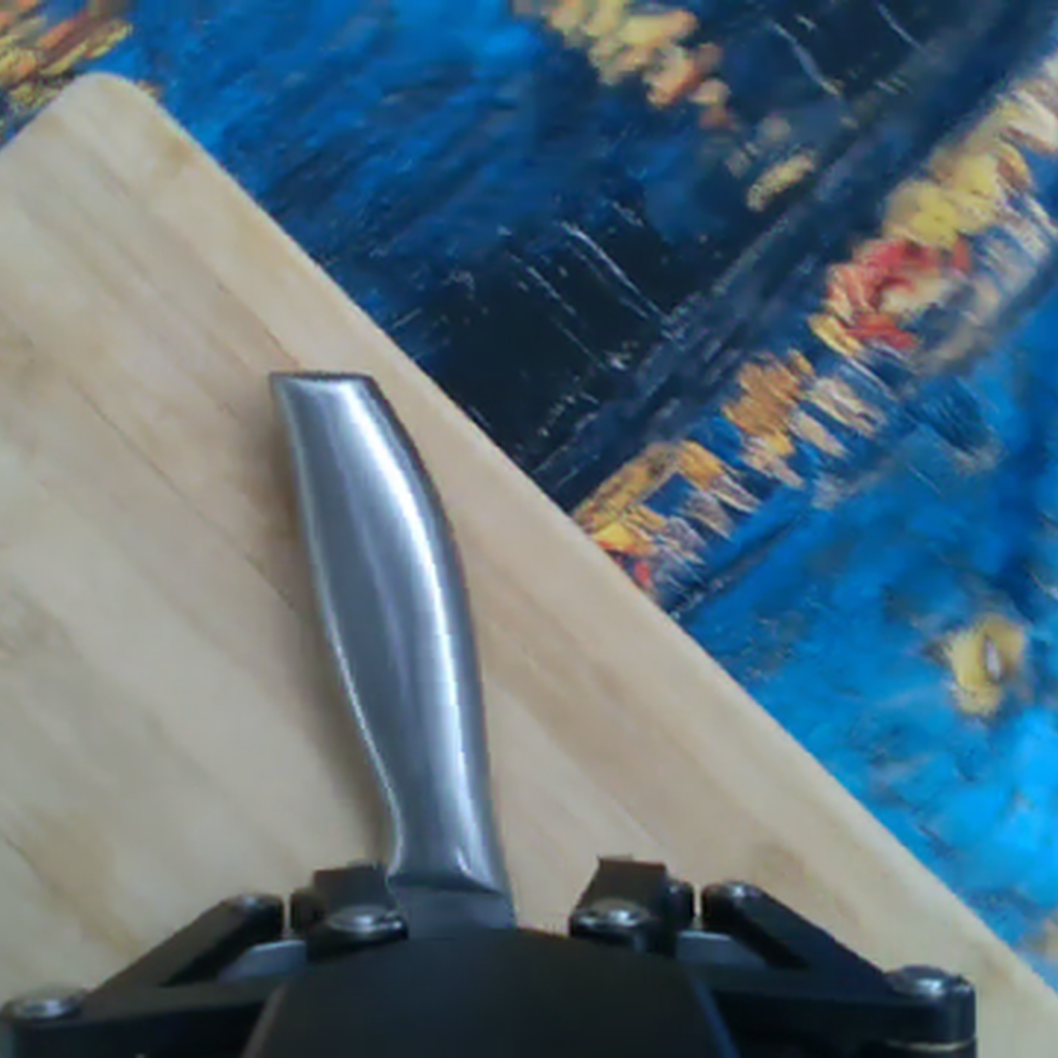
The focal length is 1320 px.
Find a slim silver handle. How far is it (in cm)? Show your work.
Position in the image: (377, 539)
Endpoints: (336, 661), (471, 633)
Size in the image = sqrt((471 - 336)^2 + (661 - 633)^2) = 138 px
True size: about 3.0 cm
Depth = focal length * true size / size in the image = 1320 * 3.0 / 138 = 28.7 cm
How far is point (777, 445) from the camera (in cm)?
31.5
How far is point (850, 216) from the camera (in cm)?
31.3
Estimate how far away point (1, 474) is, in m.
0.303
